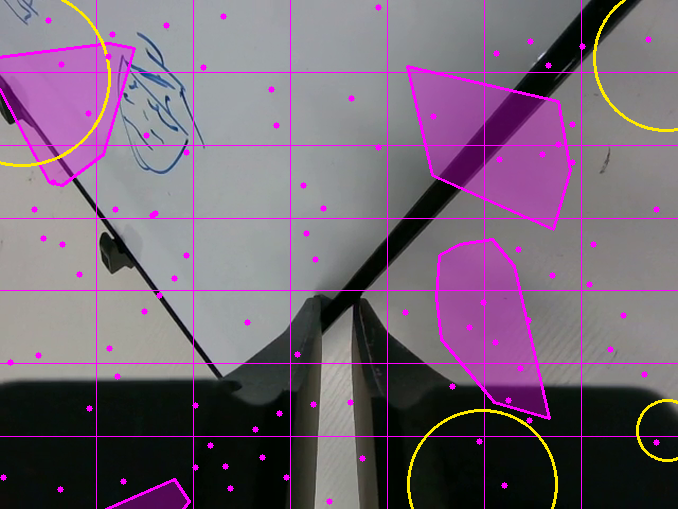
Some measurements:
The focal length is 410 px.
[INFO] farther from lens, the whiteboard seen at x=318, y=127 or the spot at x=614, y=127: the spot at x=614, y=127
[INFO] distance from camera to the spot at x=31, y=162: 32.0 cm
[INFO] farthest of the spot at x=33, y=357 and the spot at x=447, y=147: the spot at x=33, y=357
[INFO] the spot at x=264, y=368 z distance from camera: 8.4 cm
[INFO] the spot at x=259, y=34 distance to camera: 12.4 cm
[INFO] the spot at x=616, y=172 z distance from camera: 20.3 cm
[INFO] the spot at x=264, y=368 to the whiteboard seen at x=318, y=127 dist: 7.6 cm
